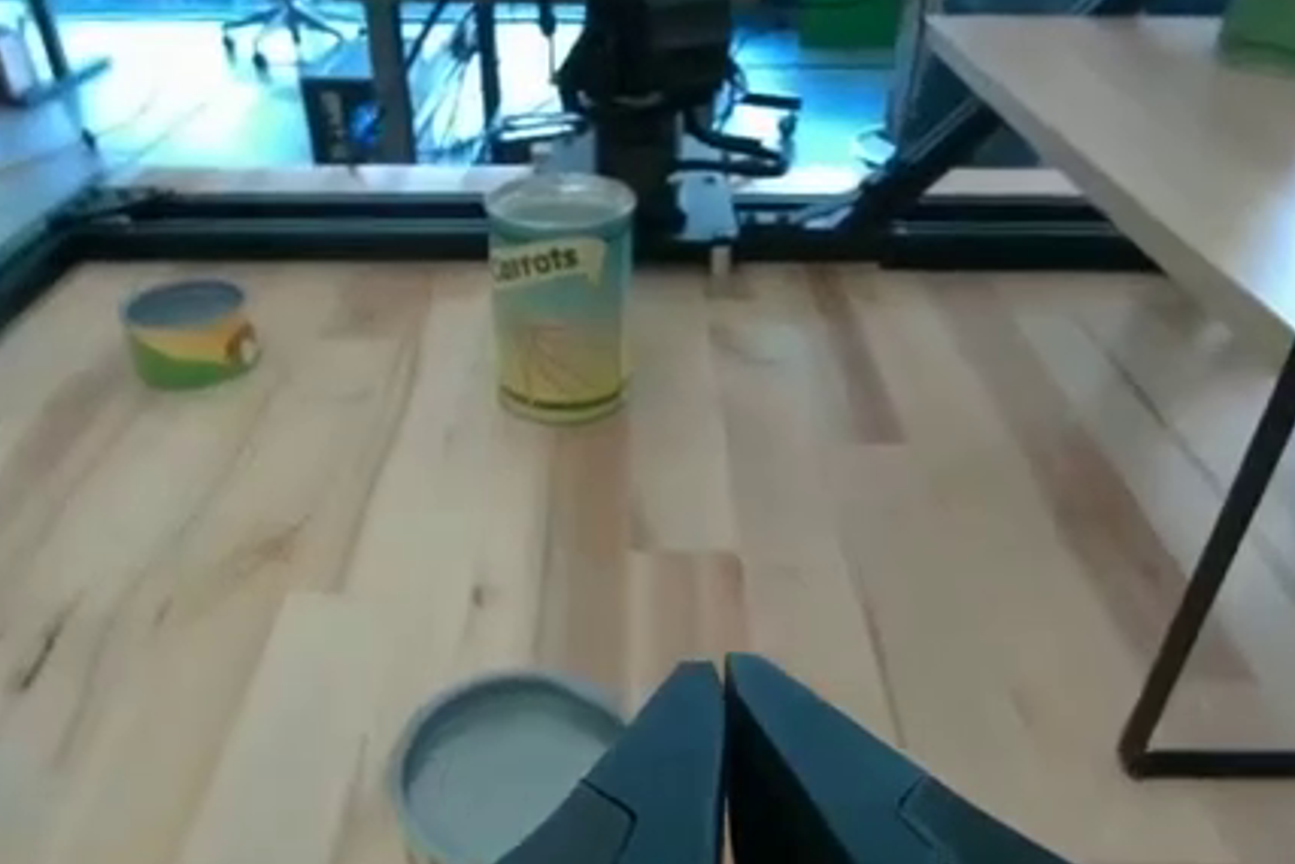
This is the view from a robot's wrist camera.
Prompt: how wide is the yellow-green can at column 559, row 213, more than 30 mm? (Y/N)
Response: Y.

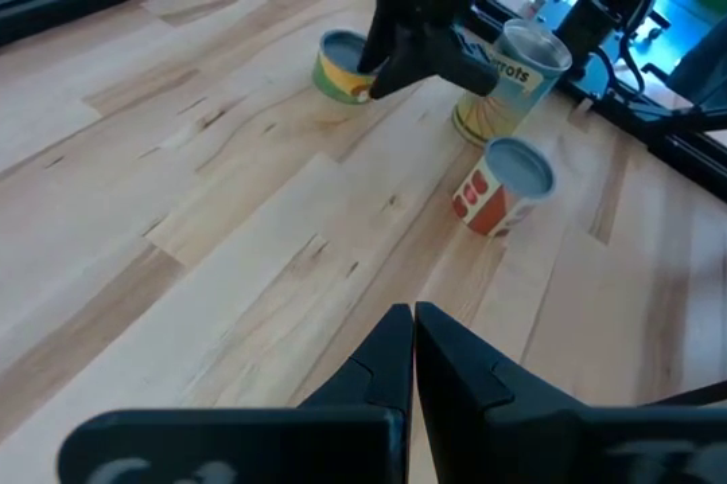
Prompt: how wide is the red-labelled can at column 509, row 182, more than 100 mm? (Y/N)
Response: N.

